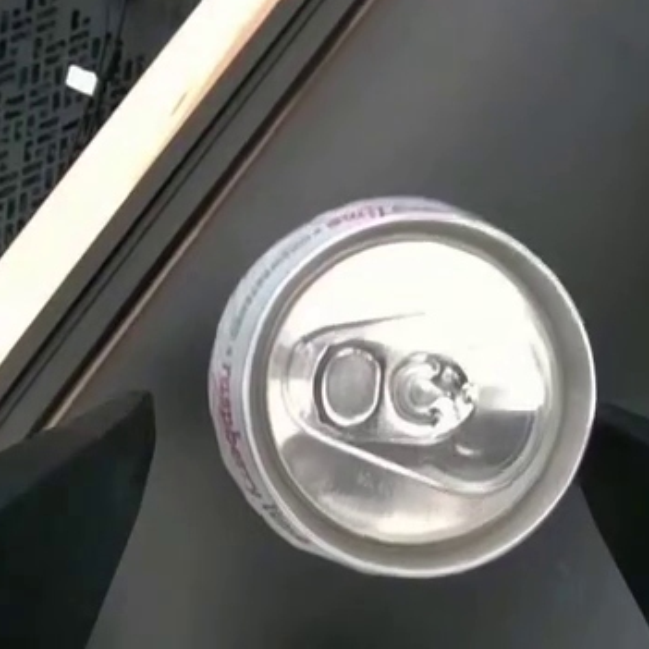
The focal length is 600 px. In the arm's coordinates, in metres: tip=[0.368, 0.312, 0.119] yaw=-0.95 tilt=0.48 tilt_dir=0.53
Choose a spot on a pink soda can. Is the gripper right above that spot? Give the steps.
Pink soda can: pixel (402, 385)
Going straight down, the gripper lands at: (366, 427)
Offset right in the picture: about 0.005 m
Offset up in the picture: about 0.007 m
Picture right, in the arm's axes = (cos(yaw), sin(yaw)) = (cos(-0.95), sin(-0.95)) = (0.582, -0.813)
Picture up, in the arm's axes = (-sin(yaw), cos(yaw)) = (0.813, 0.582)
Move = offset right * picture right + offset up * picture up = 0.005 * (0.582, -0.813) + 0.007 * (0.813, 0.582) = (0.009, 0.000) m
Target = tip + move = (0.368, 0.312) + (0.009, 0.000) = (0.377, 0.312) m
Distance to move = sqrt(0.009^2 + 0.000^2) = 0.009 m
Lined up (within 0.02 m)? 0.009 < 0.02, so yes
